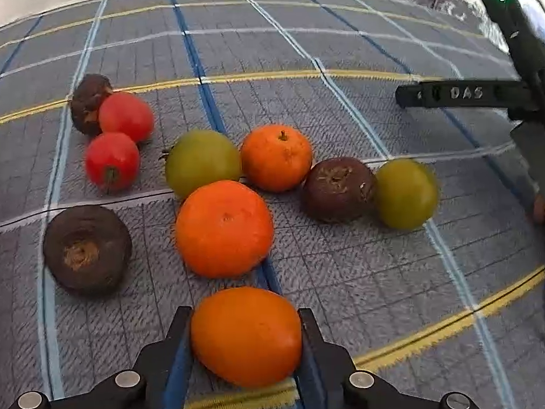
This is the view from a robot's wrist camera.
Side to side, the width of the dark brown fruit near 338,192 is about 3.5cm.
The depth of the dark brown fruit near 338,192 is 14.9cm.
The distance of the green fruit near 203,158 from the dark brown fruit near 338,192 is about 6.3cm.
